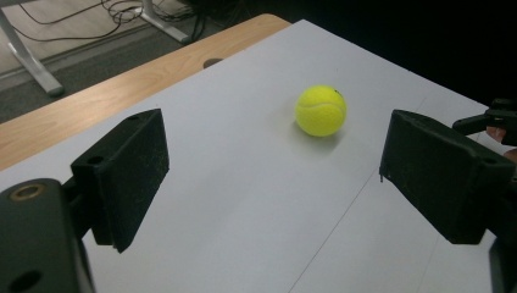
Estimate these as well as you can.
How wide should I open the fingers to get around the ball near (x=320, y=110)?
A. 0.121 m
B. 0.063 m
B.
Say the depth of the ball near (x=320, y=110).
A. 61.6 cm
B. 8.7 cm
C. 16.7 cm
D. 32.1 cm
D.
